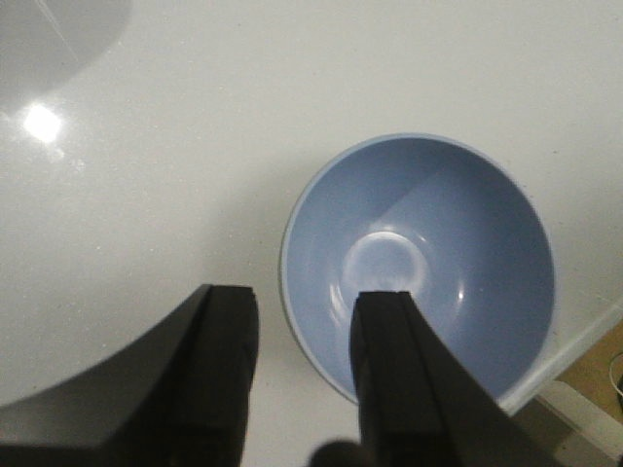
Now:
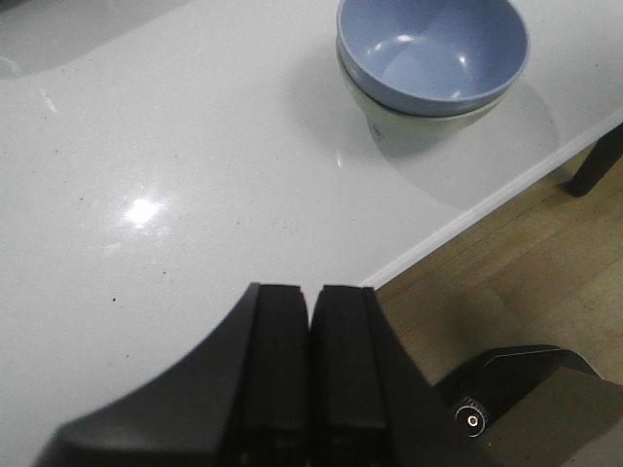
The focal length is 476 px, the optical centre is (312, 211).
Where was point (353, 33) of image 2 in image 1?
[301, 247]
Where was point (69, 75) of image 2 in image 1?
out of view
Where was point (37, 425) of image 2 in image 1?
out of view
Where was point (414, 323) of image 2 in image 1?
hidden
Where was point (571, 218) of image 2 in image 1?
hidden
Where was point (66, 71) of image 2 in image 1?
out of view
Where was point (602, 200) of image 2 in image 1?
hidden
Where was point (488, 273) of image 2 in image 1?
hidden
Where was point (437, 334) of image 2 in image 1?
hidden
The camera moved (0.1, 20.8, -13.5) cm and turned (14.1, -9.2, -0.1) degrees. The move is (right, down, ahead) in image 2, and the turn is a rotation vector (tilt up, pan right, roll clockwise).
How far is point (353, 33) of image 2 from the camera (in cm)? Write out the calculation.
Same point in image 1: (301, 247)
Lens distortion: small
Corrected for the turn = (301, 247) rotated by (-14.1, 9.2, 0.1) degrees = (379, 371)
Disparity in y = 371 - 33 = 338 px
Pixels from centre = 371 - 211 = 160 px
Depth = (focal length * move down - pixels from centre * move ahead) / disparity = (476 * 20.8 - 160 * (-13.5)) / 338 = (9900.8 - (-2160)) / 338 = 12060.8 / 338 = 35.7 cm
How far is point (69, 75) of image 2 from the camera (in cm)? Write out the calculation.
Same point in image 1: out of view, so can't triangulate
Estimated depth: about 42.1 cm
